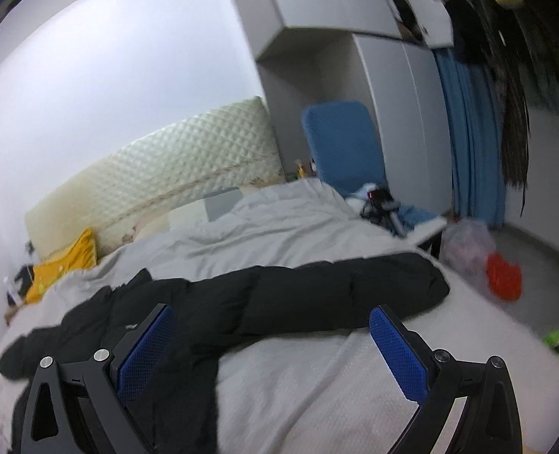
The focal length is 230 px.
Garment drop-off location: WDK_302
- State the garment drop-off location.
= The garment drop-off location is WDK_302.
- Checking: how far is the point near (273, 292) from my camera right now? Use inches. Leave out the unit.
= 13.0
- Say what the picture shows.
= The picture shows a bedroom with a black garment spread over a pale bed, seen from above a gripper with two black fingers and blue pads.
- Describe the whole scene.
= A bed with pale bedding and a quilted cream headboard fills much of the view, with a black garment laid across it and something yellow at the far left. Behind it are white and grey cabinets, a blue chair back, a blue curtain and a clear plastic bag near something red on the floor. Two black gripper fingers with blue pads reach in from the bottom of the picture.
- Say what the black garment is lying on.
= The black garment is lying on the bed.
